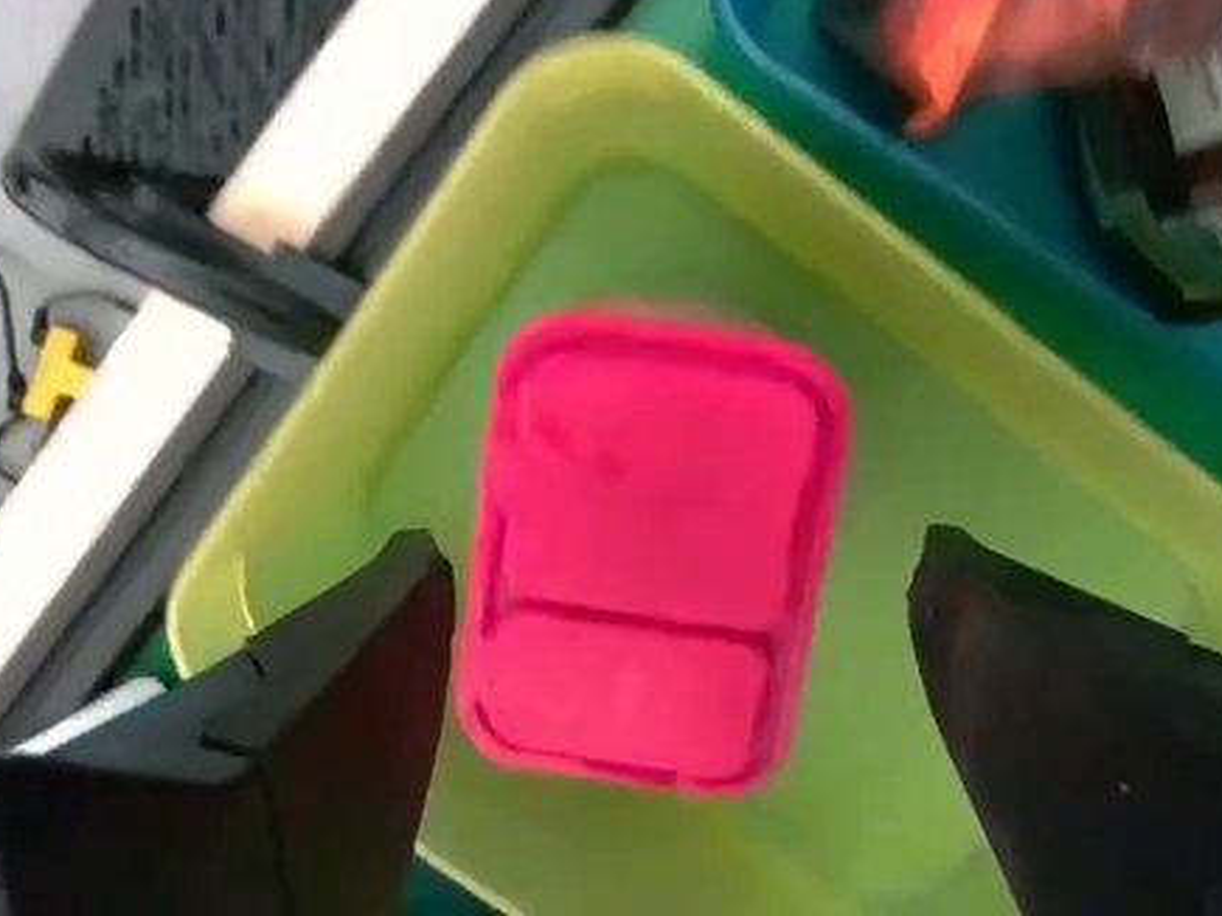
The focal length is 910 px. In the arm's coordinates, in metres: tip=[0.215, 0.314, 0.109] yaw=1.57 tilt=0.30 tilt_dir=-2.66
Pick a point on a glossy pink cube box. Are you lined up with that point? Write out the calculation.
Glossy pink cube box: pixel (653, 543)
Going straight down, the gripper lands at: (683, 559)
Error right in the picture ≈ -0.004 m
Error up in the picture ≈ 0.002 m
Picture right, in the arm's axes = (cos(yaw), sin(yaw)) = (cos(1.57), sin(1.57)) = (0.001, 1.000)
Picture up, in the arm's axes = (-sin(yaw), cos(yaw)) = (-1.000, 0.001)
Move = error right × picture right + error up × picture up = -0.004 × (0.001, 1.000) + 0.002 × (-1.000, 0.001) = (-0.002, -0.004) m
New position = tip + move = (0.215, 0.314) + (-0.002, -0.004) = (0.213, 0.310) m
Length of the move = √((-0.002)² + (-0.004)²) = 0.004 m
Lined up (within 0.02 m)? 0.004 < 0.02, so yes
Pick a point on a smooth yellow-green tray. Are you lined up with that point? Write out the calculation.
Smooth yellow-green tray: pixel (1037, 467)
Going straight down, the gripper lands at: (683, 559)
Error right in the picture ≈ 0.072 m
Error up in the picture ≈ 0.000 m
Picture right, in the arm's axes = (cos(yaw), sin(yaw)) = (cos(1.57), sin(1.57)) = (0.001, 1.000)
Picture up, in the arm's axes = (-sin(yaw), cos(yaw)) = (-1.000, 0.001)
Move = error right × picture right + error up × picture up = 0.072 × (0.001, 1.000) + 0.000 × (-1.000, 0.001) = (0.000, 0.072) m
New position = tip + move = (0.215, 0.314) + (0.000, 0.072) = (0.215, 0.386) m
Length of the move = √(0.000² + 0.072²) = 0.072 m
Lined up (within 0.02 m)? 0.072 ≥ 0.02, so no
